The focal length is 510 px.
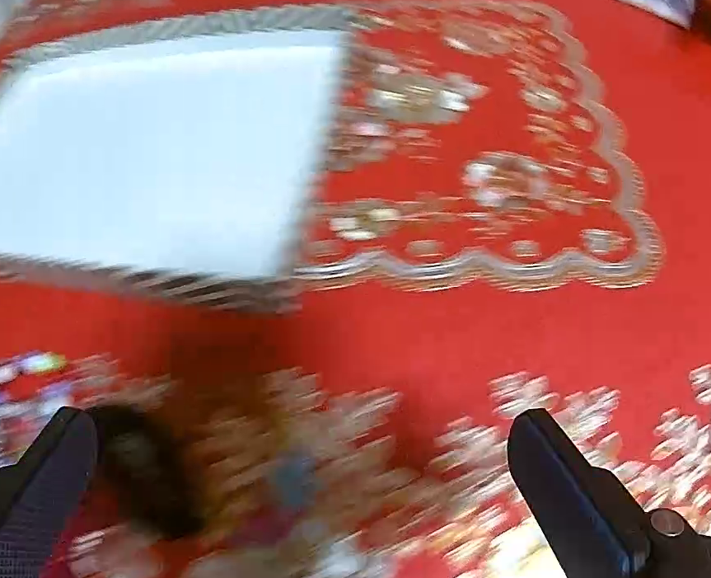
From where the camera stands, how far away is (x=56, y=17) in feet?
1.54

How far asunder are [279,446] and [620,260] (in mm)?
191

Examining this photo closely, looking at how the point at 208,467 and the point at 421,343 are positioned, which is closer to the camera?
the point at 208,467

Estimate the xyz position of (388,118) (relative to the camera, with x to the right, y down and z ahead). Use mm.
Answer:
(22, -105, 304)

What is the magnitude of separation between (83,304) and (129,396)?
0.07 m

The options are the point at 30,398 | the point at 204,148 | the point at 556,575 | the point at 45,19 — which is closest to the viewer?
the point at 556,575

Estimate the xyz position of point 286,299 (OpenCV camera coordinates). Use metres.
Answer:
(-0.033, 0.005, 0.239)

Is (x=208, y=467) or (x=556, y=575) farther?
(x=208, y=467)

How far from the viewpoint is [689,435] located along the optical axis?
0.627ft

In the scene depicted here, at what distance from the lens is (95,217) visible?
0.926 feet

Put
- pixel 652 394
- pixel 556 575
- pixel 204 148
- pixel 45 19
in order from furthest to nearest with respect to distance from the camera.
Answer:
pixel 45 19, pixel 204 148, pixel 652 394, pixel 556 575

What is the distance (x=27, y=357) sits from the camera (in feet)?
0.78

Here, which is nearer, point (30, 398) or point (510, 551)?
point (510, 551)

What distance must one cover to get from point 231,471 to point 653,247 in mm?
239

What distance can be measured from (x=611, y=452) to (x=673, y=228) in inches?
5.26

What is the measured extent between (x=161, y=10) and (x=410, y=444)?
45.8 cm

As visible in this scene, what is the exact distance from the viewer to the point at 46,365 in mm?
236

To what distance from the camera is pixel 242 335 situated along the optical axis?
237 mm

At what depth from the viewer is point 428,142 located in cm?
29.1

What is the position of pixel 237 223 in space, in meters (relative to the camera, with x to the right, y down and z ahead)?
(-0.063, -0.035, 0.268)

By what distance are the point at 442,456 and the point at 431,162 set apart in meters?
0.16

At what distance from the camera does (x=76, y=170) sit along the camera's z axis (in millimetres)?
307

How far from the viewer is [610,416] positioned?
0.20m
